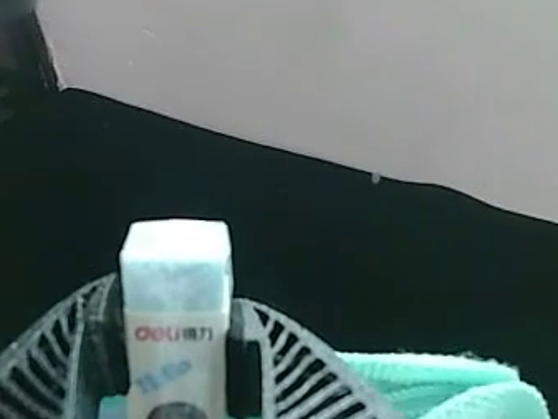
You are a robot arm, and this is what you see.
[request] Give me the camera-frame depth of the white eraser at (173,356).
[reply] 13.2 centimeters
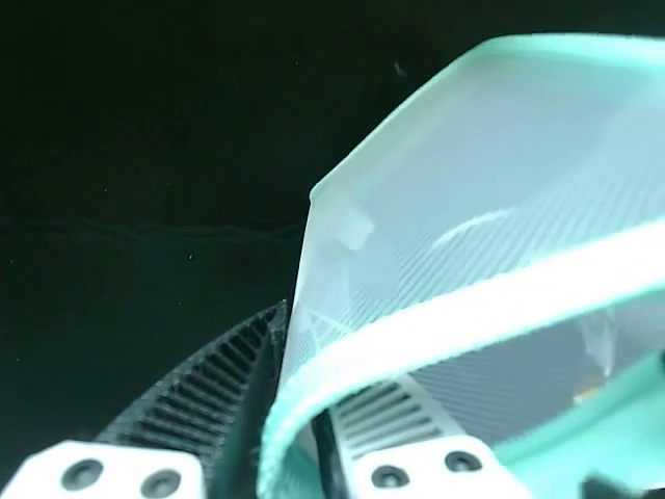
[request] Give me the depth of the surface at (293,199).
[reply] 25.0 centimeters
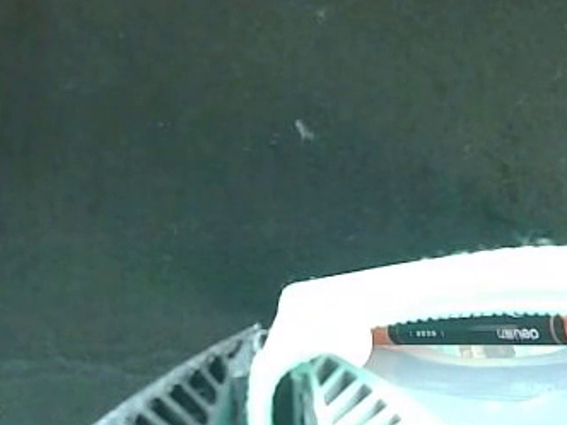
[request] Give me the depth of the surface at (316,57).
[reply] 26.9 centimeters
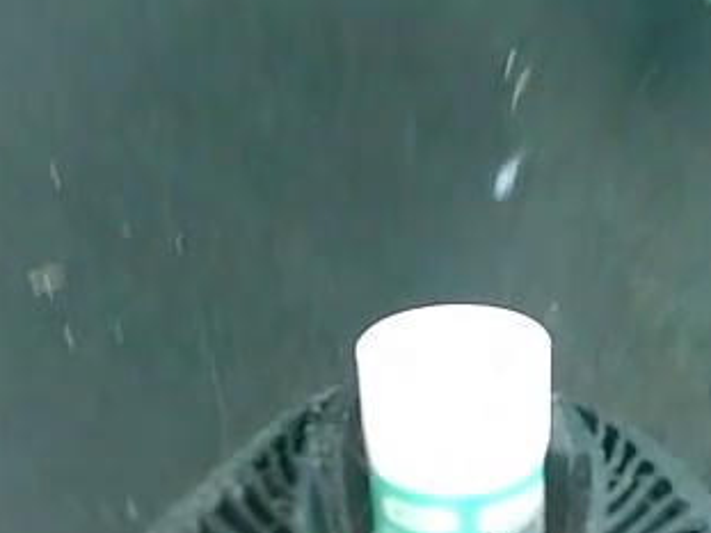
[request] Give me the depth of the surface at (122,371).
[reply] 21.1 centimeters
